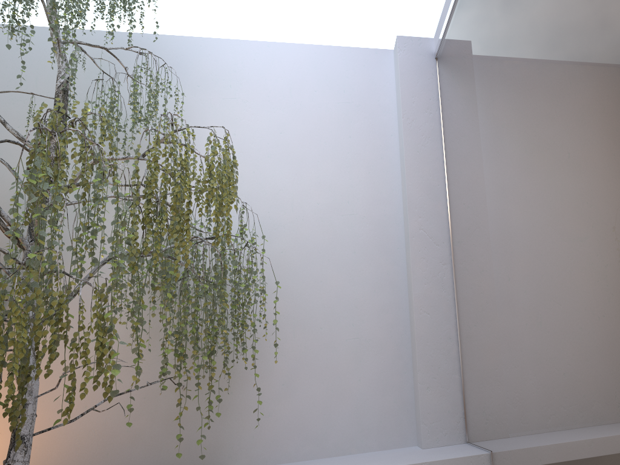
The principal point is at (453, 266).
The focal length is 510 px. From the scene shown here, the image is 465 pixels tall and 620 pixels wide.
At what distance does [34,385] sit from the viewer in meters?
2.50

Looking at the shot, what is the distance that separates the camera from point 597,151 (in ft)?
5.47

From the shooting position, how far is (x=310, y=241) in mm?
3509

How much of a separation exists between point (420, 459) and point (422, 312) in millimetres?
962

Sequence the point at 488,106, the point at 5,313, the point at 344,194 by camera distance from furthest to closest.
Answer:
the point at 344,194, the point at 488,106, the point at 5,313

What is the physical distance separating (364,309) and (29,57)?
2.76 metres

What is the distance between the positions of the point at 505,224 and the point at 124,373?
2448 millimetres

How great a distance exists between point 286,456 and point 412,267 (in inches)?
55.8

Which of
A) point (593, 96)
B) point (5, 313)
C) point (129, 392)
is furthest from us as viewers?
point (129, 392)

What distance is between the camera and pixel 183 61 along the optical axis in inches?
141

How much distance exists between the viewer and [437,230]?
355 cm

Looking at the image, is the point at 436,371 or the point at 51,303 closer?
the point at 51,303

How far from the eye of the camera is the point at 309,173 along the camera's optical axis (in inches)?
142

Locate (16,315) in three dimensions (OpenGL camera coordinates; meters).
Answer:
(-1.36, -0.15, -1.59)

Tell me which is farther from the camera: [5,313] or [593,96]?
[5,313]

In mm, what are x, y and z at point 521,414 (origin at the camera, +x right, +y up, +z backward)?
(327, -685, -2365)

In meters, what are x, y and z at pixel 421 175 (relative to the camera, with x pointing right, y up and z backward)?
(-0.24, 0.65, -3.61)

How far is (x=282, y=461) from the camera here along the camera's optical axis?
125 inches

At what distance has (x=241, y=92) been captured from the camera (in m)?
3.63

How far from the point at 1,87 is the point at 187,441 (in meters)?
2.58

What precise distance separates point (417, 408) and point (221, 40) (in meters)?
2.98

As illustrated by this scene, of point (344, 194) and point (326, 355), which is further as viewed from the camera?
point (344, 194)

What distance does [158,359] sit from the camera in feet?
10.3
